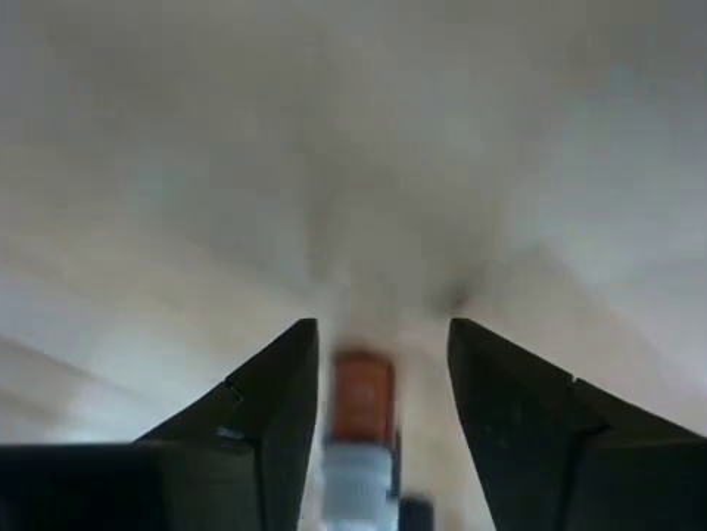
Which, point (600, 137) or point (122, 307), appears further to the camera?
point (122, 307)

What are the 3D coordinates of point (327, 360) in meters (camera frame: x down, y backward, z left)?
(0.026, -0.133, 0.007)

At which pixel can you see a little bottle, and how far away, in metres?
[361, 421], 0.116 metres

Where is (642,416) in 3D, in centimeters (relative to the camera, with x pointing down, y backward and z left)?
(2.1, -6.6, -4.0)

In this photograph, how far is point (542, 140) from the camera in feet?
0.24

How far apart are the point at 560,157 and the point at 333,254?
0.04 meters

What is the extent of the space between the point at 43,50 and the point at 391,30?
1.97 inches

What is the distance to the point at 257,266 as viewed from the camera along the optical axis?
0.337 feet

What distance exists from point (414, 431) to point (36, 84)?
146 mm

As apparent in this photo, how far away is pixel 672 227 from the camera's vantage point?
84 mm

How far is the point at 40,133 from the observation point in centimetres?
8.0

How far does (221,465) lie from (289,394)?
27mm

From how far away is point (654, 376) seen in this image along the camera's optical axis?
125 mm

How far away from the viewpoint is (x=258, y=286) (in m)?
0.11

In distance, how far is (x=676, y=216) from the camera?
82 mm

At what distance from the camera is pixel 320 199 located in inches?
3.40

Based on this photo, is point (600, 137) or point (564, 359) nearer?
point (600, 137)

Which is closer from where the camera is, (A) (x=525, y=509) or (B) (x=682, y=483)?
(B) (x=682, y=483)
